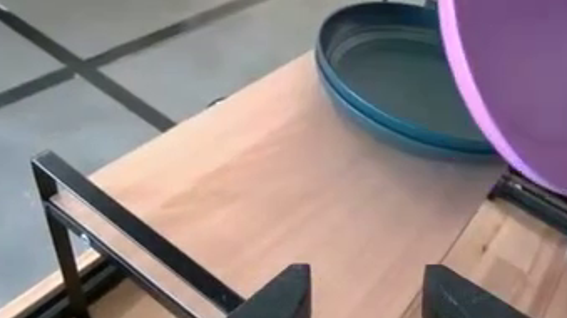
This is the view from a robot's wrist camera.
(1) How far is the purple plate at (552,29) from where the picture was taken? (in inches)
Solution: ~12.8 in
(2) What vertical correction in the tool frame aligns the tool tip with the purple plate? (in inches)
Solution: up by 1.5 in
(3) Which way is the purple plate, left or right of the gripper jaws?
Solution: right
